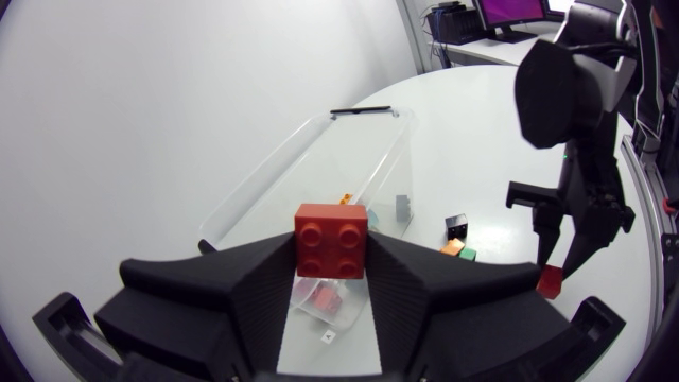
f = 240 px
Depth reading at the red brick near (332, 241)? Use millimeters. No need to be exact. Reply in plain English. The distance from the camera to the red brick near (332, 241) is 92 millimeters.
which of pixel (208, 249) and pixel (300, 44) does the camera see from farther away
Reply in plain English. Ranking pixel (208, 249) and pixel (300, 44) by depth, the farther comes out as pixel (300, 44).
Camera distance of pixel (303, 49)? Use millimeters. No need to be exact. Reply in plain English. Measured from the camera, pixel (303, 49) is 698 millimeters away.
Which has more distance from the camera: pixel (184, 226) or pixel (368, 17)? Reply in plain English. Between pixel (368, 17) and pixel (184, 226), the greater distance from the camera belongs to pixel (368, 17).
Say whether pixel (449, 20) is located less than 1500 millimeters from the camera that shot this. Yes
